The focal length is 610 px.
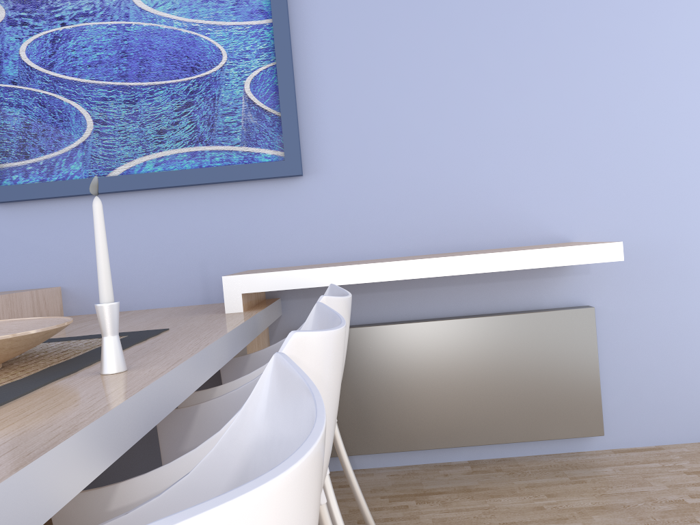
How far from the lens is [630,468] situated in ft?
7.29

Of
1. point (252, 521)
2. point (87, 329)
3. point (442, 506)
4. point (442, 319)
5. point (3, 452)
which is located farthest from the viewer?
point (442, 319)

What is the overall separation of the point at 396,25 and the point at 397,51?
10cm

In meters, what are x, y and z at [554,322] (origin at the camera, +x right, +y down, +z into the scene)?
(0.79, 0.23, 2.34)

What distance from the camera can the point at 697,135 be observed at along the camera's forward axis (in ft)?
7.81

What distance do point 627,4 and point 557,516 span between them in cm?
192

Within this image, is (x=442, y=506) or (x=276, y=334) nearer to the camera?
(x=442, y=506)

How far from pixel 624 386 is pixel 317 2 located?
6.41 ft

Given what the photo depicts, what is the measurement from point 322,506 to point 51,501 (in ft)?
2.44

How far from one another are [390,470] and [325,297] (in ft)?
4.07

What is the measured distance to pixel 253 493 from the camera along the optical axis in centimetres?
32

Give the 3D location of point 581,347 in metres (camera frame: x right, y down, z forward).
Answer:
(0.89, 0.33, 2.34)

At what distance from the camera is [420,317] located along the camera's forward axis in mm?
2425

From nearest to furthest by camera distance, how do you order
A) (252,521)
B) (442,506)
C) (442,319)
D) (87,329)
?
(252,521) < (87,329) < (442,506) < (442,319)

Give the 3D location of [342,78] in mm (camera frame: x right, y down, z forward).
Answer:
(-31, -730, 2403)

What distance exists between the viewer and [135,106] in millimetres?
2354

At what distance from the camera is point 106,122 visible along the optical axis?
92.9 inches

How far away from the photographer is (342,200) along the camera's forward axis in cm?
242

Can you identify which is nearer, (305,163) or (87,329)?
(87,329)

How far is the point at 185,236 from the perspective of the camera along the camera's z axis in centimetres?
243

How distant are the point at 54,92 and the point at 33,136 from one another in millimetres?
190

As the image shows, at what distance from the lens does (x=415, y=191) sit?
7.91 feet

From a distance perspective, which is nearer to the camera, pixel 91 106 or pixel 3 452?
pixel 3 452
